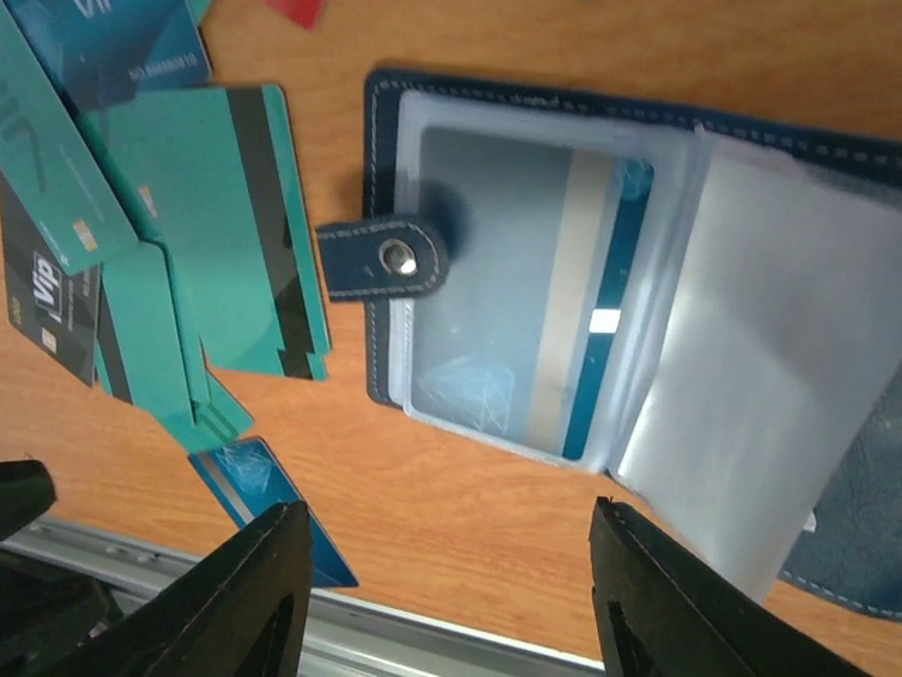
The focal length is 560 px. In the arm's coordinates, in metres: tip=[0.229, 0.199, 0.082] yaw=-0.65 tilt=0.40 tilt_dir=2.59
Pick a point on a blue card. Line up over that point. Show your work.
Blue card: pixel (102, 50)
Going straight down, the gripper lands at: (544, 359)
Gap right in the picture ≈ -0.142 m
Gap up in the picture ≈ 0.073 m
Picture right, in the arm's axes = (cos(yaw), sin(yaw)) = (cos(-0.65), sin(-0.65)) = (0.796, -0.605)
Picture up, in the arm's axes = (-sin(yaw), cos(yaw)) = (0.605, 0.796)
Move = gap right × picture right + gap up × picture up = -0.142 × (0.796, -0.605) + 0.073 × (0.605, 0.796) = (-0.069, 0.144) m
Goal = tip + move = (0.229, 0.199) + (-0.069, 0.144) = (0.160, 0.343) m
Distance to move = √((-0.069)² + 0.144²) = 0.160 m
Lined up to begin with (within 0.02 m)? 0.160 ≥ 0.02, so no
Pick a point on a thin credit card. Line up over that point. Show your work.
Thin credit card: pixel (243, 473)
Going straight down, the gripper lands at: (544, 359)
Gap right in the picture ≈ -0.129 m
Gap up in the picture ≈ -0.093 m
Picture right, in the arm's axes = (cos(yaw), sin(yaw)) = (cos(-0.65), sin(-0.65)) = (0.796, -0.605)
Picture up, in the arm's axes = (-sin(yaw), cos(yaw)) = (0.605, 0.796)
Move = gap right × picture right + gap up × picture up = -0.129 × (0.796, -0.605) + (-0.093) × (0.605, 0.796) = (-0.159, 0.004) m
Goal = tip + move = (0.229, 0.199) + (-0.159, 0.004) = (0.070, 0.203) m
Distance to move = √((-0.159)² + 0.004²) = 0.159 m
Lined up to begin with (within 0.02 m)? 0.159 ≥ 0.02, so no
